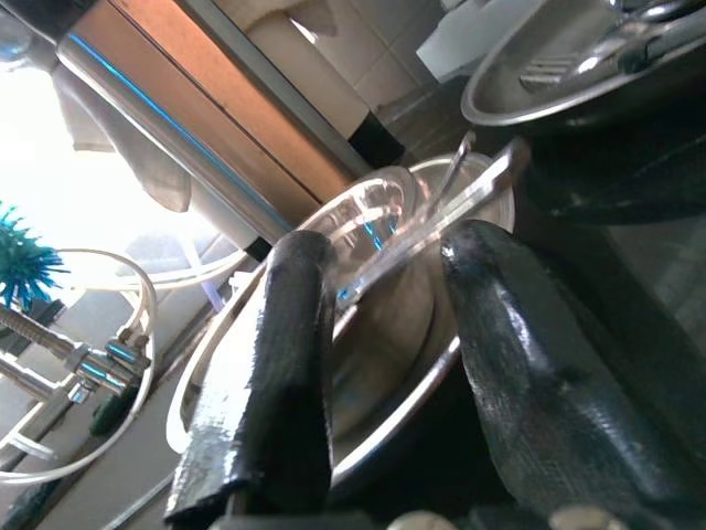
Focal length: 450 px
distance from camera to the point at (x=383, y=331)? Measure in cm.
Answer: 14.6
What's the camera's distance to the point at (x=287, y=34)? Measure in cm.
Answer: 42.7
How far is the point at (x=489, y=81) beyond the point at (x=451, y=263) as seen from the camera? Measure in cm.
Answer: 17.9
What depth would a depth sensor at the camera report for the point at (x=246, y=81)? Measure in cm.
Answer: 33.1
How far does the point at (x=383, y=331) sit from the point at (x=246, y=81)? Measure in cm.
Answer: 25.7
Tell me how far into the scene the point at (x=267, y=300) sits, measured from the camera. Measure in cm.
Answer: 7.0
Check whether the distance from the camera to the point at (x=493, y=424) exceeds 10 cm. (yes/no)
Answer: No.
